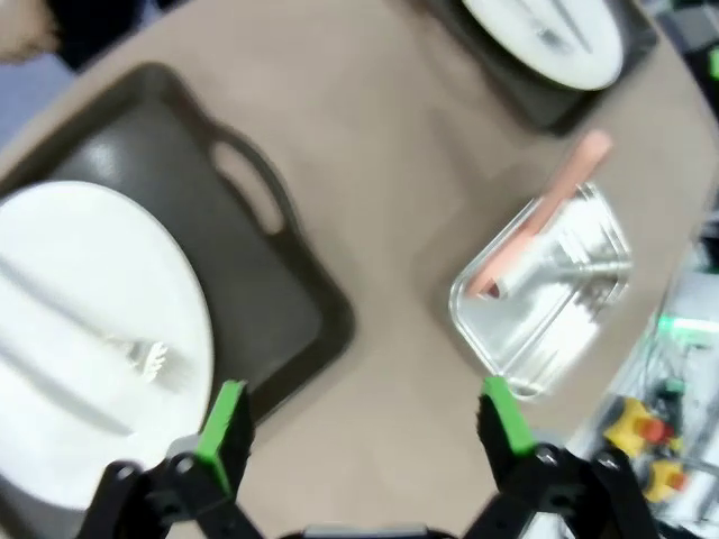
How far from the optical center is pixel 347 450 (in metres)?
0.318

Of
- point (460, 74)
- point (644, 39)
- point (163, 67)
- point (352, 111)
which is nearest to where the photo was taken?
point (163, 67)

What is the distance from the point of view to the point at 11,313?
0.239 m

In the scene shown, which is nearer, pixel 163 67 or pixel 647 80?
pixel 163 67

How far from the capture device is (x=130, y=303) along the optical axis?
0.266 meters

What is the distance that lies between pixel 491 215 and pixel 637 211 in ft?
0.756

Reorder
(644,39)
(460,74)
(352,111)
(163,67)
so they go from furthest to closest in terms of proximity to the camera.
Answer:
1. (644,39)
2. (460,74)
3. (352,111)
4. (163,67)

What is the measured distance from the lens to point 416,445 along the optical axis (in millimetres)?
333

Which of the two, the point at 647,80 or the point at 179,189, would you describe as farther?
the point at 647,80

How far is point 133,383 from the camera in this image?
0.265 m

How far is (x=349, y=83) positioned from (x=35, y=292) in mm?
316

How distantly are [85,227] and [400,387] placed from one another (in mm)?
282

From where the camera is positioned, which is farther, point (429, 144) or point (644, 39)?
point (644, 39)

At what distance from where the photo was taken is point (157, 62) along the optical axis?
0.266 m

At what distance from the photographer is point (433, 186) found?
0.347 meters

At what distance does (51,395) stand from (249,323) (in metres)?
0.176

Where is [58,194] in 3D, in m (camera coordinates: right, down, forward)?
(-0.228, -0.062, 0.249)

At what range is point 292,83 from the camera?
0.321 meters

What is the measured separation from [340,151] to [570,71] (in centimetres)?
29.1

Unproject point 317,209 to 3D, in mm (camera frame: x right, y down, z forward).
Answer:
(-32, -53, 322)

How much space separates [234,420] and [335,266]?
0.675 feet

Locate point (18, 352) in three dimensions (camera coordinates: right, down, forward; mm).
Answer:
(-267, 60, 238)

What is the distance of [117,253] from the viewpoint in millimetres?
264
